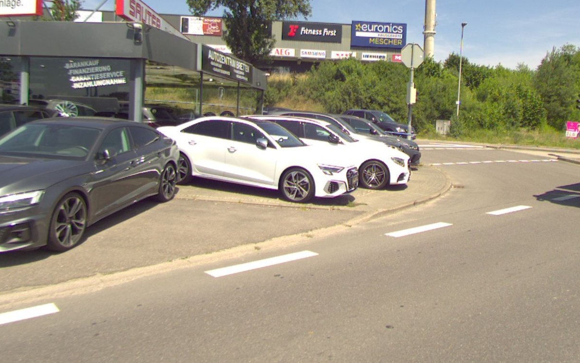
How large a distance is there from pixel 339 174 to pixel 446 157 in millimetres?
13271

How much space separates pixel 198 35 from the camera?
57715 mm

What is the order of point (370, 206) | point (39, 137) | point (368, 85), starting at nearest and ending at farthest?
point (39, 137), point (370, 206), point (368, 85)

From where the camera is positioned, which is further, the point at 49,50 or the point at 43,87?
the point at 43,87

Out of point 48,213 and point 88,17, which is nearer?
point 48,213

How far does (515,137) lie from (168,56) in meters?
33.1

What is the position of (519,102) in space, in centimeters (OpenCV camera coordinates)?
(1969, -647, 3957)

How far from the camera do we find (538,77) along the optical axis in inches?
1857

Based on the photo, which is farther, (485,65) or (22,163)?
(485,65)

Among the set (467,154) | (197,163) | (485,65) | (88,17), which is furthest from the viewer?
(485,65)

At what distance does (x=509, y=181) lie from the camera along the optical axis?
1436cm

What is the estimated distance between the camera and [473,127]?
37501 millimetres

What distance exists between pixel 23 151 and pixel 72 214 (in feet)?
5.11

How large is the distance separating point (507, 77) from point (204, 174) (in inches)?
1905

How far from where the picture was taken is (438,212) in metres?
8.99

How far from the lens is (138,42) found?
10.5 meters

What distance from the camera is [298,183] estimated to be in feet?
29.2

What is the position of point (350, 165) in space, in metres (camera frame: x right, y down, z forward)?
(1.19, -0.31, 9.24)

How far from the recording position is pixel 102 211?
630 centimetres

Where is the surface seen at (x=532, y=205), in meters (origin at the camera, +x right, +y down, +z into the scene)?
(5.09, 0.48, 9.86)

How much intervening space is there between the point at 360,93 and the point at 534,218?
93.0 ft

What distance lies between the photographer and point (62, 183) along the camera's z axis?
5490 mm

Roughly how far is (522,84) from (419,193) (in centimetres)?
3603
